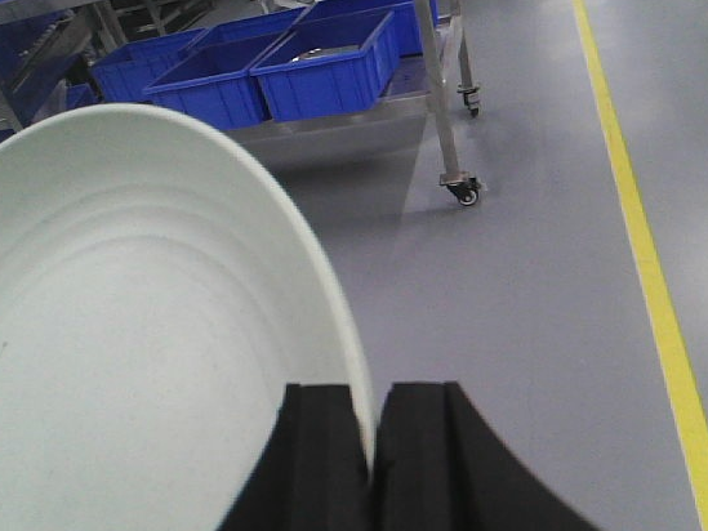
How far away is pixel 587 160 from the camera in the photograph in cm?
208.1

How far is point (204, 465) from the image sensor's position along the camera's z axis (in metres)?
0.177

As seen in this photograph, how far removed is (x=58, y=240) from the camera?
0.689ft

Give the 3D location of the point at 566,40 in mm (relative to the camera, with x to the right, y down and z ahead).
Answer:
(1006, -1069, 3014)

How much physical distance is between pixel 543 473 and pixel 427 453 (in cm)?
122.3

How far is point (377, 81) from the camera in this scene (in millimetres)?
1944

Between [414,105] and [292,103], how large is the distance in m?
0.374

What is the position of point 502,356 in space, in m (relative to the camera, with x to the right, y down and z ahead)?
(0.343, 0.211, 1.485)

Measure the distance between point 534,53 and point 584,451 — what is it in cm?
225.1

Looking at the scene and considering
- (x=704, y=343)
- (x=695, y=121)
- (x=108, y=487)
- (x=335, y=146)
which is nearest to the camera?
(x=108, y=487)

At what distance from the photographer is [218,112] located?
2045 mm

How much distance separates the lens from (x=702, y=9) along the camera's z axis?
2896 mm

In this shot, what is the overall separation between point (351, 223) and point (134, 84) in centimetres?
111.0

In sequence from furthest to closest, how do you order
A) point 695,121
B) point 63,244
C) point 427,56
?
point 695,121
point 427,56
point 63,244

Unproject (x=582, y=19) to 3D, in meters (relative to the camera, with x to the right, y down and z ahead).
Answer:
(1.146, -1.238, 3.199)

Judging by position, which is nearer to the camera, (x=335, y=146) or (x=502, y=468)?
(x=502, y=468)

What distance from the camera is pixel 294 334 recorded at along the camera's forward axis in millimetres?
165

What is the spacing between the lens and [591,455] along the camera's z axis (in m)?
1.215

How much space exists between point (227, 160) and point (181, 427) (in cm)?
7.7

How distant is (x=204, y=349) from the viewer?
8.00 inches

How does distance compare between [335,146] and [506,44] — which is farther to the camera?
[506,44]

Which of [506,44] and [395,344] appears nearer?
[395,344]

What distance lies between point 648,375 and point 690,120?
3.866 ft
